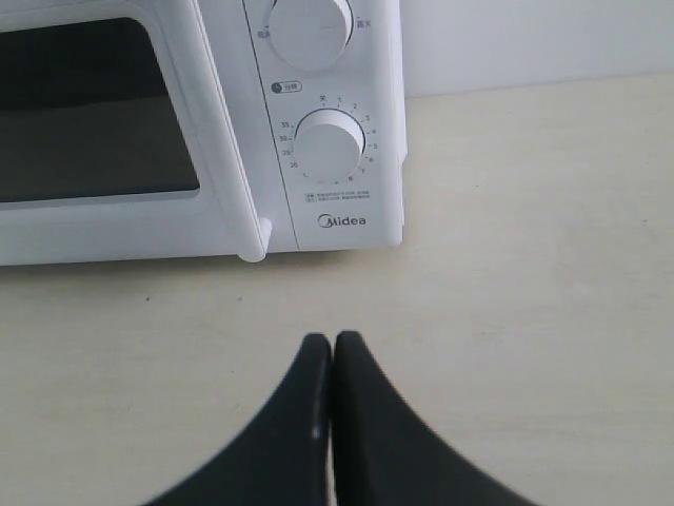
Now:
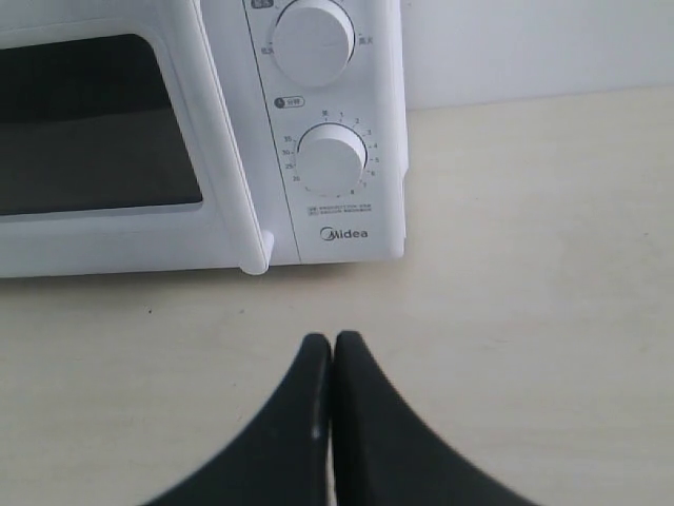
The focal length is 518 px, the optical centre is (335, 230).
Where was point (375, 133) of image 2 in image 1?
[373, 118]
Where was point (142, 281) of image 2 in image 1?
[139, 269]
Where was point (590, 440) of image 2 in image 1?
[587, 425]
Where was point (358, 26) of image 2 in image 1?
[356, 9]
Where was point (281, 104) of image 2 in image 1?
[278, 89]
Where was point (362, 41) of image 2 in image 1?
[360, 24]
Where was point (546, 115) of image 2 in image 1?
[545, 102]
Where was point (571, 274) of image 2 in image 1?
[569, 261]
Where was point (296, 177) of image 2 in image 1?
[293, 163]
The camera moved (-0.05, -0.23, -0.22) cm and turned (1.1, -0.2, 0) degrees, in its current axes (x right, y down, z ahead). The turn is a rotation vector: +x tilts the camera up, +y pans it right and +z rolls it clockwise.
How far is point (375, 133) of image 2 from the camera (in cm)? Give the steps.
Same point in image 1: (373, 118)
Lens distortion: small
Without the rotation = (373, 118) rotated by (-1.1, 0.2, 0) degrees = (375, 128)
Parallax in y = 128 - 133 = -5 px, too small to triangulate
Depth by eye ≈ 33.7 cm
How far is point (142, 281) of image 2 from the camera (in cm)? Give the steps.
Same point in image 1: (139, 269)
Lens distortion: small
Without the rotation = (139, 269) rotated by (-1.1, 0.2, 0) degrees = (141, 279)
Parallax in y = 279 - 281 = -2 px, too small to triangulate
Depth by eye ≈ 45.3 cm
